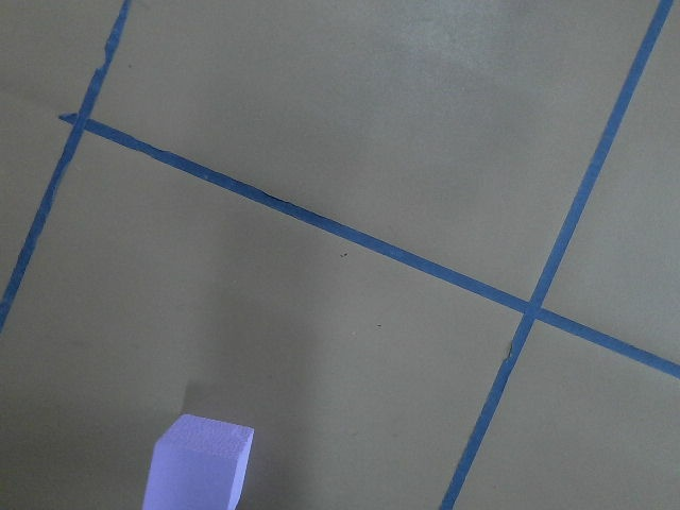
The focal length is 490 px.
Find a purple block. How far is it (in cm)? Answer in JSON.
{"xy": [197, 473], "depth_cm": 34.5}
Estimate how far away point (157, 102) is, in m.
0.40
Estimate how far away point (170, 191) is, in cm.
40.1
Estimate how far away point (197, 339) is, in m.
0.40
